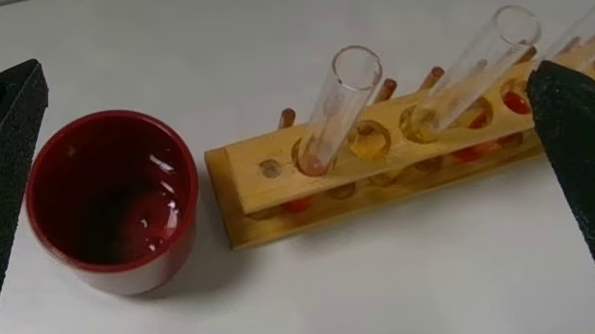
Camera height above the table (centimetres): 37.4
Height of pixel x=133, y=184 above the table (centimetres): 1.8
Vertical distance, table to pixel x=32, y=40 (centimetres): 0.0
